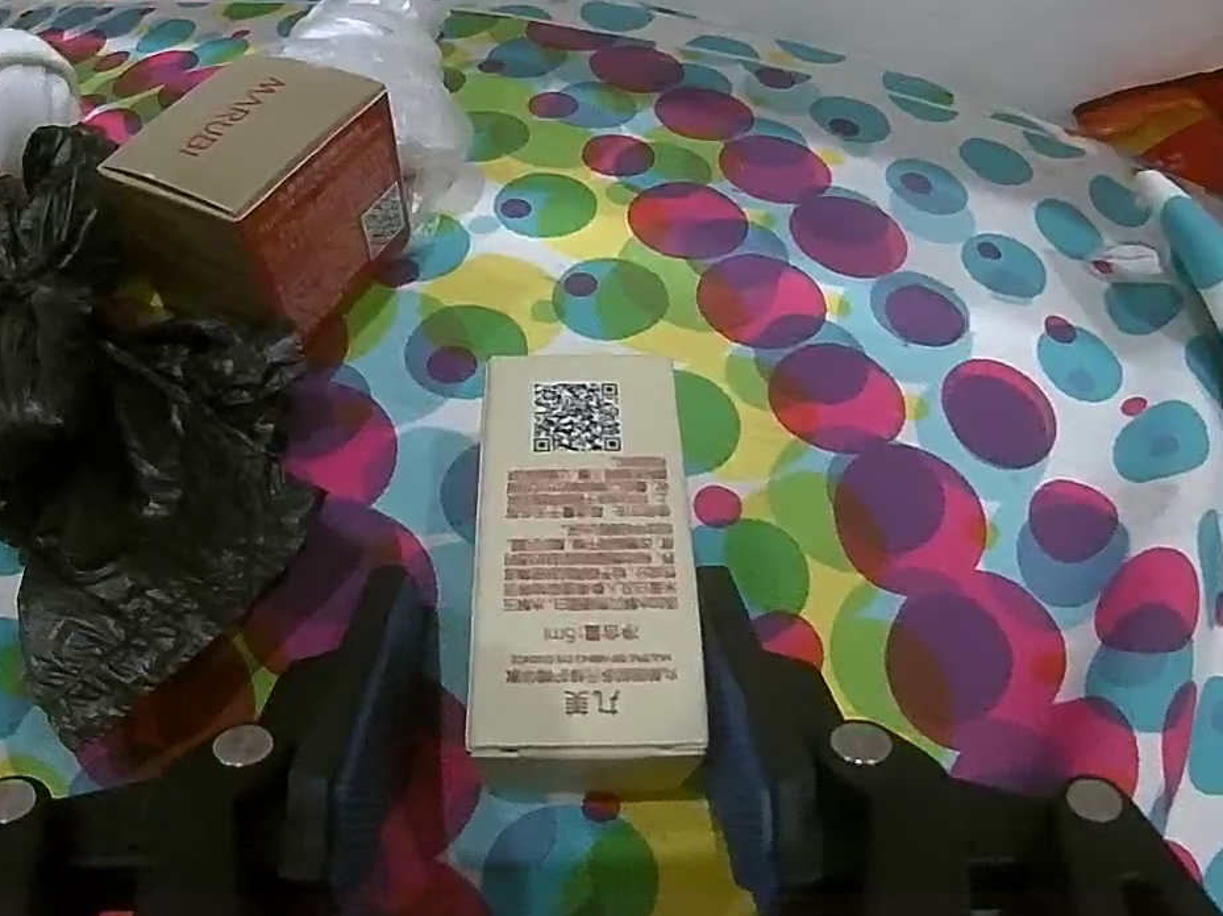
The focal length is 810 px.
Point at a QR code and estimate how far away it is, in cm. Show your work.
Position in the image: (575, 417)
Edge pixels: (532, 417), (620, 417)
Span in the image = 620 − 532 = 88 px
Physical span ≈ 1.3 cm
Depth = focal length × physical span / span in the image = 810 × 1.3 / 88 = 12.0 cm
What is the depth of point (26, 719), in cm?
11.0
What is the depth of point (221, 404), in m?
0.138
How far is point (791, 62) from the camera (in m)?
0.236
